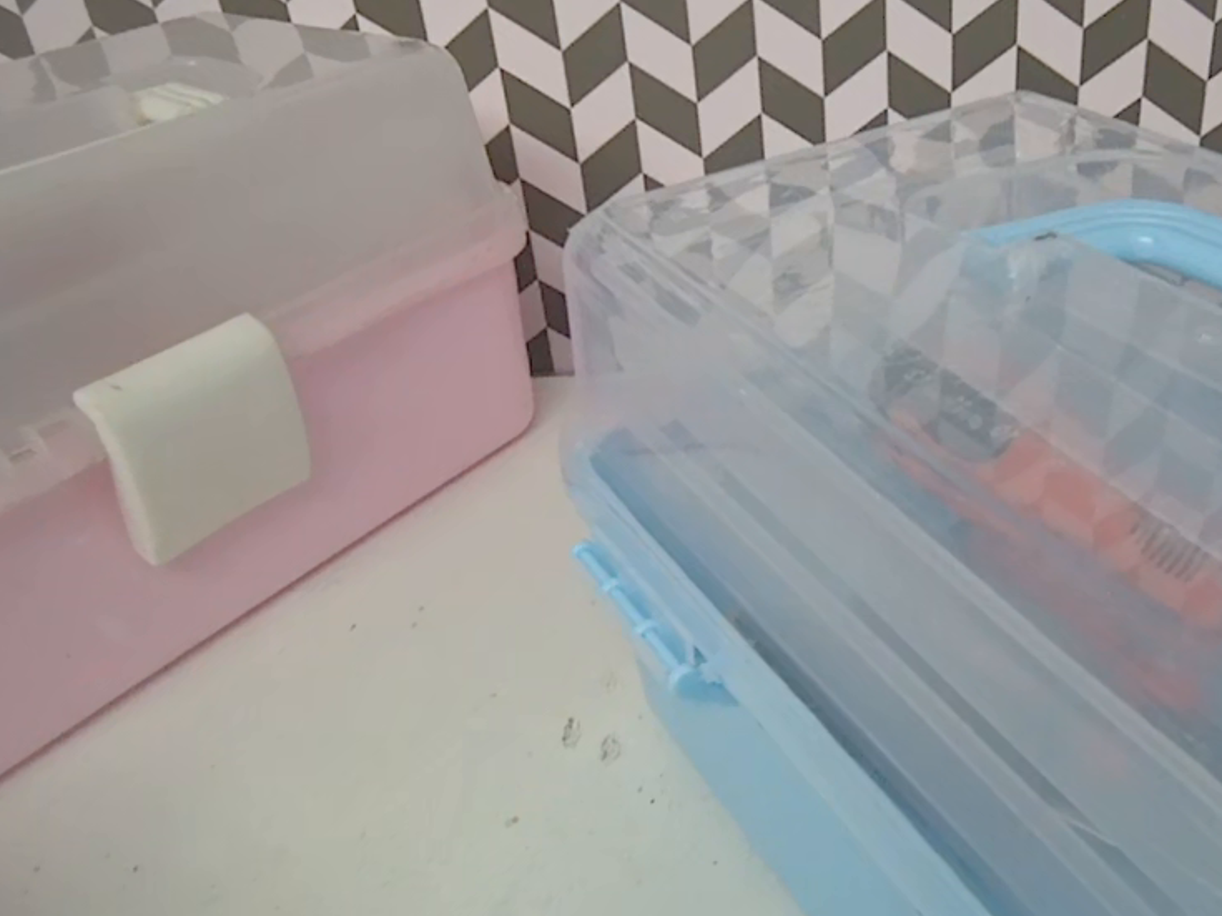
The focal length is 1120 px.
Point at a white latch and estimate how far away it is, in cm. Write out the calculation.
Location: (195, 446)
Edge pixels: (163, 351), (239, 516)
Size in the image = sqrt((239 - 163)^2 + (516 - 351)^2) = 182 px
Actual size ≈ 5.1 cm
Depth = focal length * actual size / size in the image = 1120 * 5.1 / 182 = 31.4 cm
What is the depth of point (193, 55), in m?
0.40
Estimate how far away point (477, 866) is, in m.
0.26
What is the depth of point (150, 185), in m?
0.29
